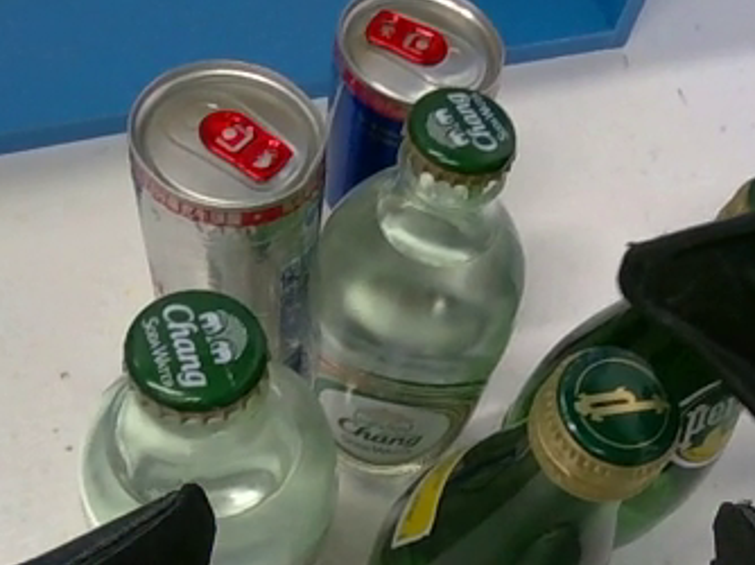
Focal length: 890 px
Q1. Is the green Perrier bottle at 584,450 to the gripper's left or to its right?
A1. Right

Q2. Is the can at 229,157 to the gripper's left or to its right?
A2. Left

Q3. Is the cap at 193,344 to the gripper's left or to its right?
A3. Left

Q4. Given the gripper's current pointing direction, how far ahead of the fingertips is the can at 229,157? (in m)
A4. 0.120 m

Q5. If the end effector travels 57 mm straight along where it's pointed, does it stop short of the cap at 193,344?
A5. Nope

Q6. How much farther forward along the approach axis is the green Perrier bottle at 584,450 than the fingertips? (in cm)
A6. 2.1 cm

